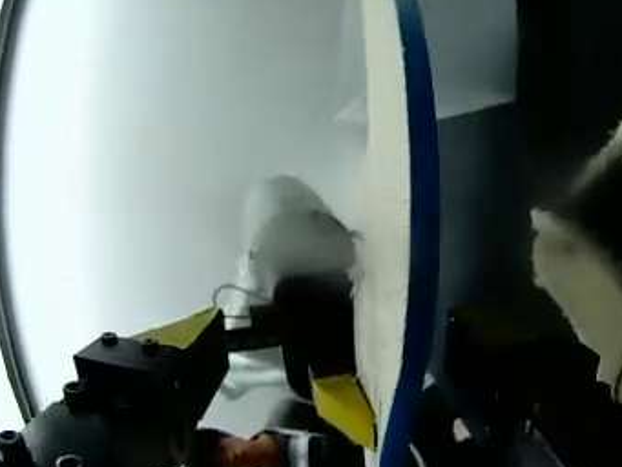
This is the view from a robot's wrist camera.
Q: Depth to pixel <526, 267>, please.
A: 31.5 centimeters
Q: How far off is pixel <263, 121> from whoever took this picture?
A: 151.7 centimeters
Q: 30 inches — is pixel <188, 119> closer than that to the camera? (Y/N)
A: N
